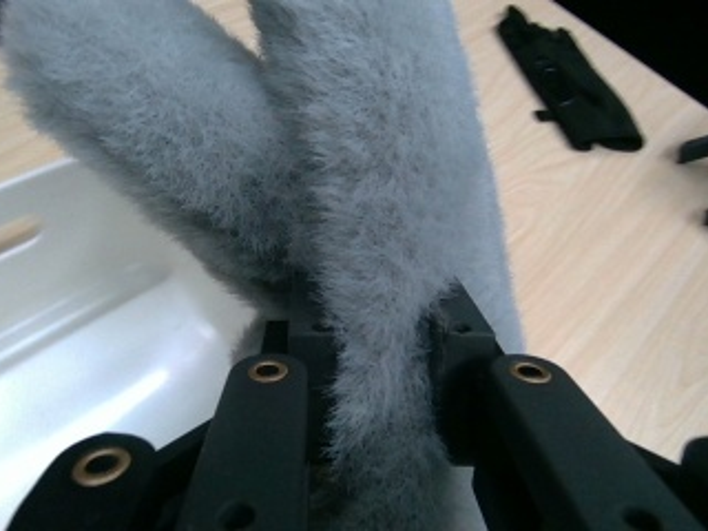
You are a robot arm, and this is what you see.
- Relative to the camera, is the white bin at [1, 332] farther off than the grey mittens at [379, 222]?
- Yes.
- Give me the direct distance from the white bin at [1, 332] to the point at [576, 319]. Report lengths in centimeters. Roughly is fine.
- 38 centimeters.
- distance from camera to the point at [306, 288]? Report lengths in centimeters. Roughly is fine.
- 10 centimeters.
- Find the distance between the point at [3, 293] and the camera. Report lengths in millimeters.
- 255 millimeters.
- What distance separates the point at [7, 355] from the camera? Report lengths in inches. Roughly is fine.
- 10 inches.
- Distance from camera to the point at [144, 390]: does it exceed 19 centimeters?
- Yes.
